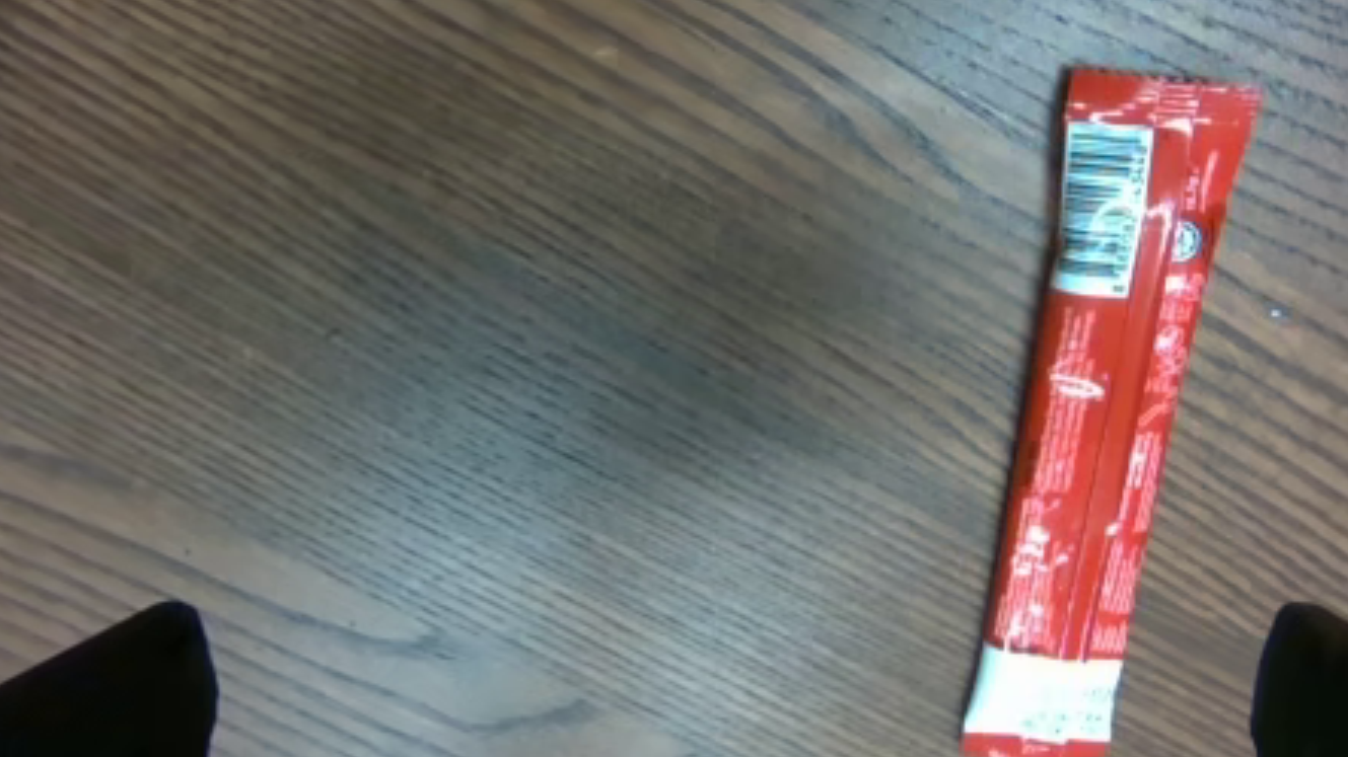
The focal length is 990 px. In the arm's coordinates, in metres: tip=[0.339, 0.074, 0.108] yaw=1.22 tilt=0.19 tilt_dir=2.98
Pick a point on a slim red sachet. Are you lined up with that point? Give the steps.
Slim red sachet: pixel (1157, 129)
Where the gripper would land: (736, 320)
Gap right in the picture: about 0.079 m
Gap up in the picture: about 0.042 m
Picture right, in the arm's axes = (cos(yaw), sin(yaw)) = (cos(1.22), sin(1.22)) = (0.344, 0.939)
Picture up, in the arm's axes = (-sin(yaw), cos(yaw)) = (-0.939, 0.344)
Move = gap right * picture right + gap up * picture up = 0.079 * (0.344, 0.939) + 0.042 * (-0.939, 0.344) = (-0.012, 0.089) m
Goal = tip + move = (0.339, 0.074) + (-0.012, 0.089) = (0.327, 0.163) m
Length of the move = sqrt((-0.012)^2 + 0.089^2) = 0.090 m
Lined up (within 0.02 m)? 0.090 >= 0.02, so no
